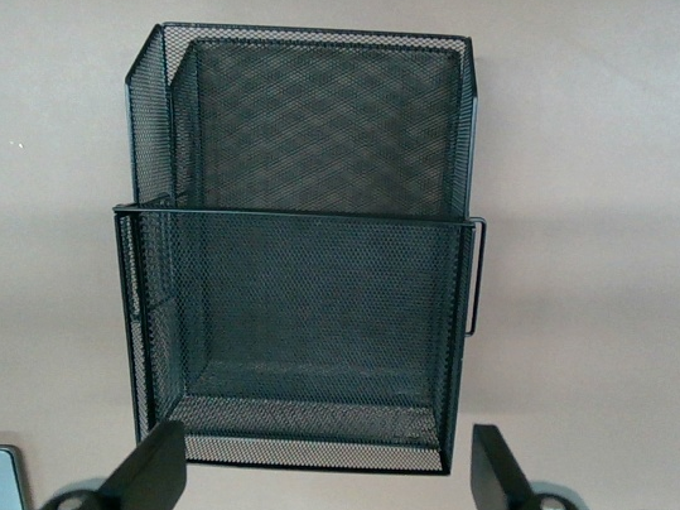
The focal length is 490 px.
(1) Tell me how far into the scene the spot at pixel <208, 100> sits, measured from the camera.
Solution: Depth: 464 mm.
(2) How far into the scene is the spot at pixel <623, 38>, counting from the camera?
Solution: 426 mm from the camera.
(3) Calculate the distance from the spot at pixel <623, 38> to the spot at pixel <53, 258>.
Solution: Close to 593 mm.
(4) How do the spot at pixel <101, 402> and the spot at pixel <182, 118> compare, which is closer to the camera?
Solution: The spot at pixel <182, 118>, it seems.
(5) I'd like the distance from the camera to the spot at pixel <477, 397>.
Solution: Roughly 518 mm.
(6) Using depth, how far is the spot at pixel <208, 100> from the spot at pixel <182, 118>?
Solution: Just about 40 mm.
(7) the depth at the spot at pixel <99, 53>?
Solution: Close to 465 mm.
